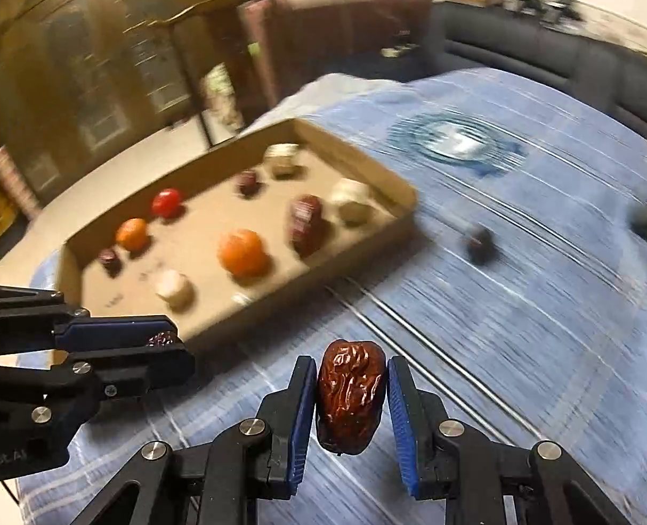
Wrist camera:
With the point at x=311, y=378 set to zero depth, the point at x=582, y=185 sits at 15 cm.
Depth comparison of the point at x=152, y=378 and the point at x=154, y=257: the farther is the point at x=154, y=257.
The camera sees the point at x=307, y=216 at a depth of 24 cm.
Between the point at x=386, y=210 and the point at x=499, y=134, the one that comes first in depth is the point at x=386, y=210.
